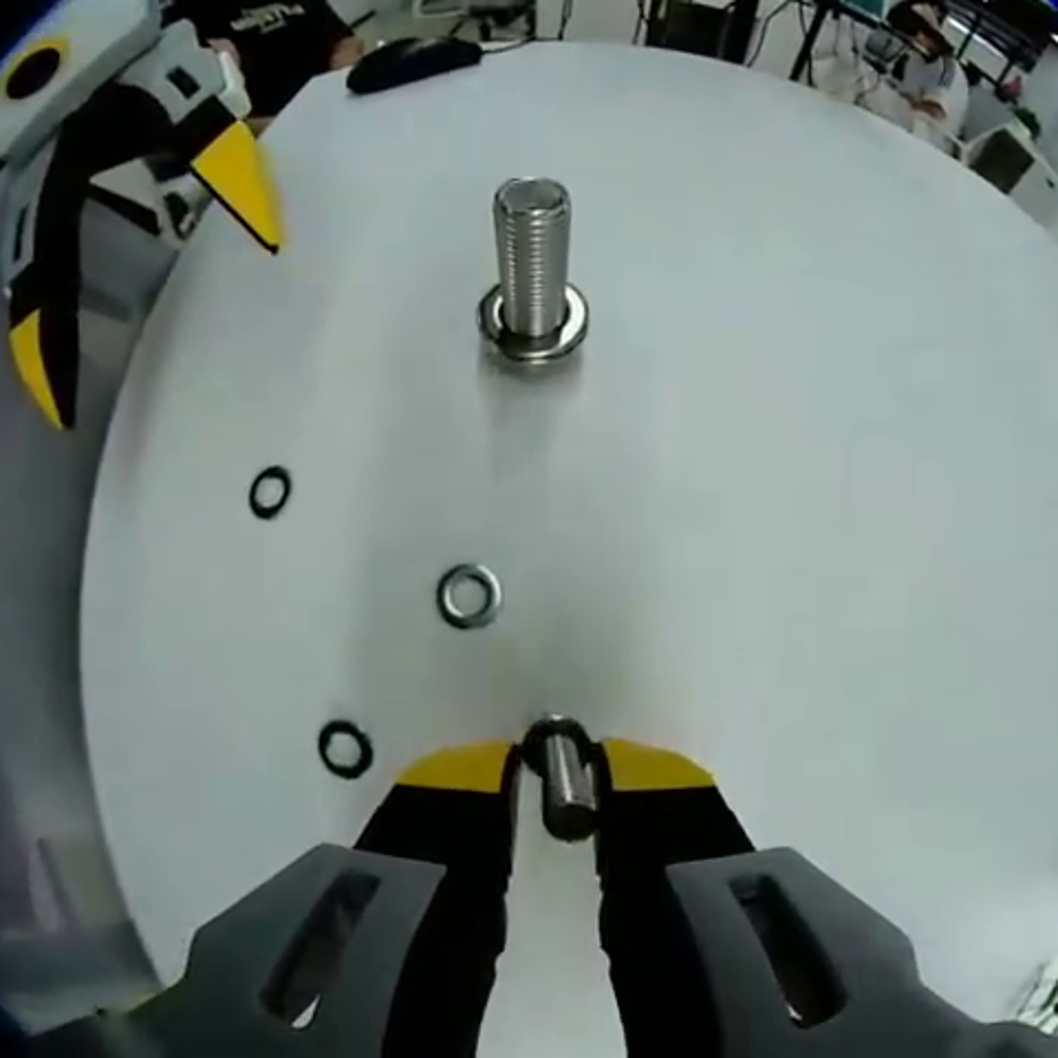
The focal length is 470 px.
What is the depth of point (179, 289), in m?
0.172
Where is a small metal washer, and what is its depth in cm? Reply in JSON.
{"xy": [463, 574], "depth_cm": 13.8}
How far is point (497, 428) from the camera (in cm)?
14.8
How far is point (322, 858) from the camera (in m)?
0.054
